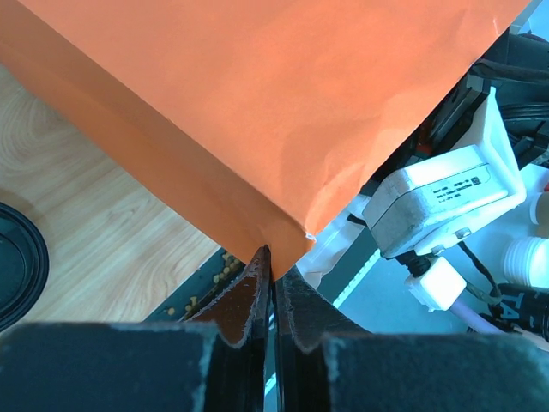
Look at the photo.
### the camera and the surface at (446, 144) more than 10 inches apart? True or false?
False.

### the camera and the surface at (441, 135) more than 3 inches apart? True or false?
True.

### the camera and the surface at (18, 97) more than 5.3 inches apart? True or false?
True.

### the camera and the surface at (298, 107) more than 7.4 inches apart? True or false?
False.

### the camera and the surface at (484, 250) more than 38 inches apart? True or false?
False.

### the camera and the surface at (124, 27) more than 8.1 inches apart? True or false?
False.

